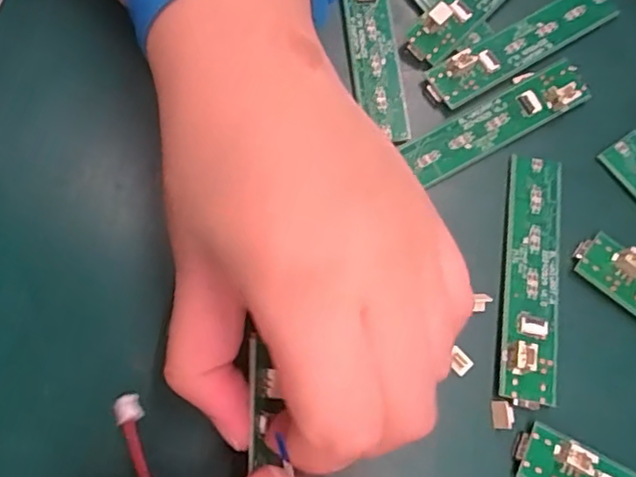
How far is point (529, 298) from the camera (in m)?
0.185
